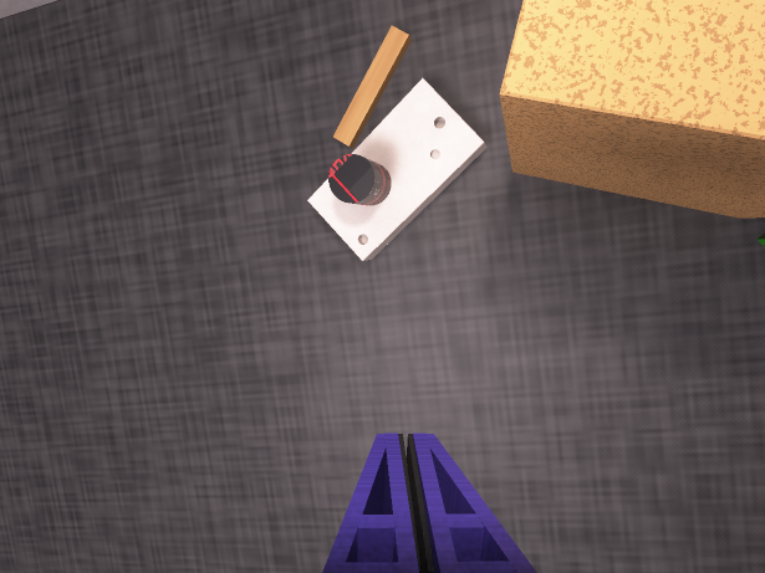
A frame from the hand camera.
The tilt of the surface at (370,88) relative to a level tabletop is 1°.
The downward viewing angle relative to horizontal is 75°.
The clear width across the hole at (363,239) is 0.7 cm.
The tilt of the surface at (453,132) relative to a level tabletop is 0°.
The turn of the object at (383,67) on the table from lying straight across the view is 59°.
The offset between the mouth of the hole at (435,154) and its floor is 0.7 cm.
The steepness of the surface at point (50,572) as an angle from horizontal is 0°.
